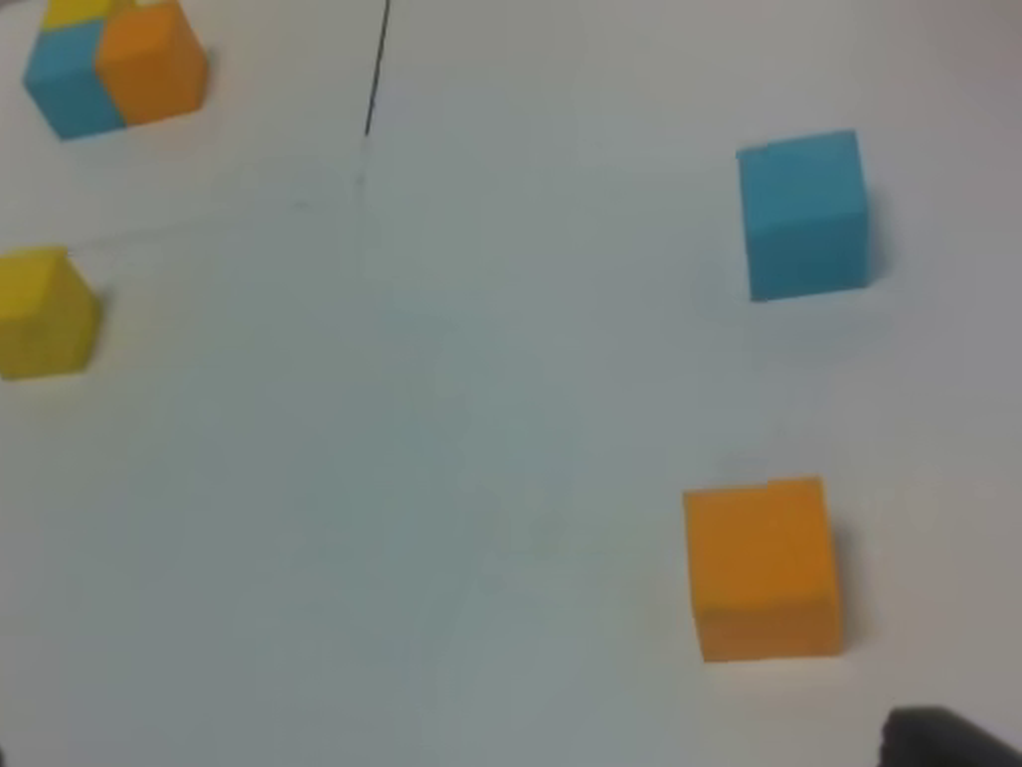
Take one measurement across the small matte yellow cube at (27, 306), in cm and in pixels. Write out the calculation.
True span ≈ 5.3 cm
Edge pixels: (21, 253), (37, 377)
Span in pixels = √((37 - 21)² + (377 - 253)²) = 125 px
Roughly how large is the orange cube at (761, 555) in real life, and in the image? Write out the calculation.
True span ≈ 5.1 cm
Edge pixels: (755, 487), (771, 657)
Span in pixels = √((771 - 755)² + (657 - 487)²) = 171 px
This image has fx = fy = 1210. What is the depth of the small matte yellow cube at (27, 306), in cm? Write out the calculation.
Distance from the camera = focal length × true span / span in pixels = 1210 × 5.3 / 125 = 51.3 cm
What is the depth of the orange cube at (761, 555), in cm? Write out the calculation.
Distance from the camera = focal length × true span / span in pixels = 1210 × 5.1 / 171 = 36.1 cm
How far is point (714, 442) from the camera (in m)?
0.417
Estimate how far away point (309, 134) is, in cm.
57.7
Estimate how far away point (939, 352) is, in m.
0.413
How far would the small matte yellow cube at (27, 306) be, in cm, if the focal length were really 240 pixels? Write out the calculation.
Distance from the camera = focal length × true span / span in pixels = 240 × 5.3 / 125 = 10.2 cm
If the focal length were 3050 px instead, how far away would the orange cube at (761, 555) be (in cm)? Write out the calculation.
Distance from the camera = focal length × true span / span in pixels = 3050 × 5.1 / 171 = 91.0 cm
